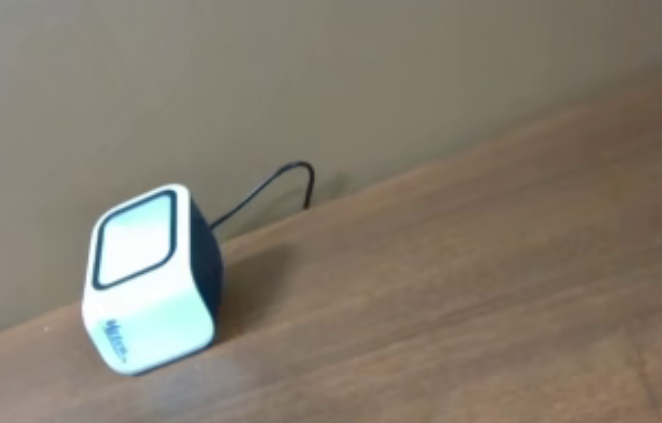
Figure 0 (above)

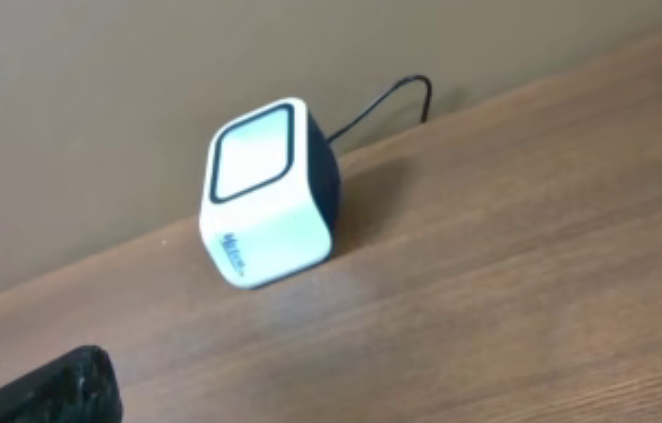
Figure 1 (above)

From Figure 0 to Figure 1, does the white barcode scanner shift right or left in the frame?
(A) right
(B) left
(A) right
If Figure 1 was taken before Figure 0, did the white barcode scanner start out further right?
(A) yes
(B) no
(A) yes
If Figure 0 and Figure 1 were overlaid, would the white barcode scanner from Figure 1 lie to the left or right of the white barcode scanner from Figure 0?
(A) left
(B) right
(B) right
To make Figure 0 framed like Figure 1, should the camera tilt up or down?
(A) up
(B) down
(B) down
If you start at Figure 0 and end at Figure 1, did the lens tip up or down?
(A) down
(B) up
(A) down
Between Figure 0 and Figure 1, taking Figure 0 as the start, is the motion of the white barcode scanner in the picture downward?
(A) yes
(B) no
(B) no
